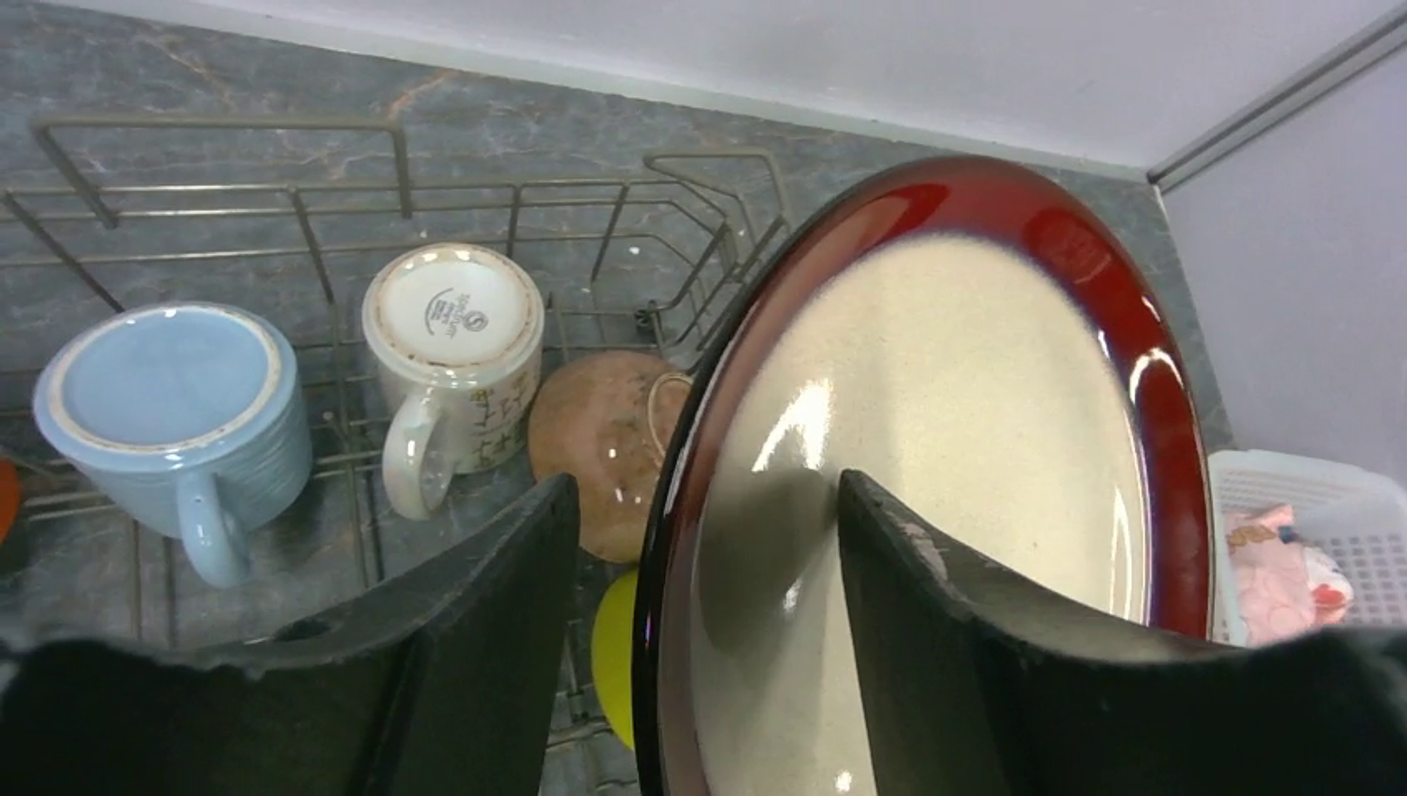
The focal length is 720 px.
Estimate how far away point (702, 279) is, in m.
0.587
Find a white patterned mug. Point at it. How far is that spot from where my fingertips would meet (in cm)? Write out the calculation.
Where the fingertips would meet: pixel (705, 490), depth ≈ 14.9 cm
White patterned mug: pixel (452, 305), depth ≈ 35.6 cm
Ahead = object depth − fingertip depth = 35.6 − 14.9 = 20.7 cm
Right of the fingertips ≈ -12.9 cm
Down from the fingertips ≈ -6.5 cm
Distance = √(ahead² + right² + down²) = √(20.7² + (-12.9)² + (-6.5)²) = 25.2 cm
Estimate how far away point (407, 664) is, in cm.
6.6
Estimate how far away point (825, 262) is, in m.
0.144
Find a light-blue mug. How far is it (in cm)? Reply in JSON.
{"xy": [168, 397], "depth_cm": 32.9}
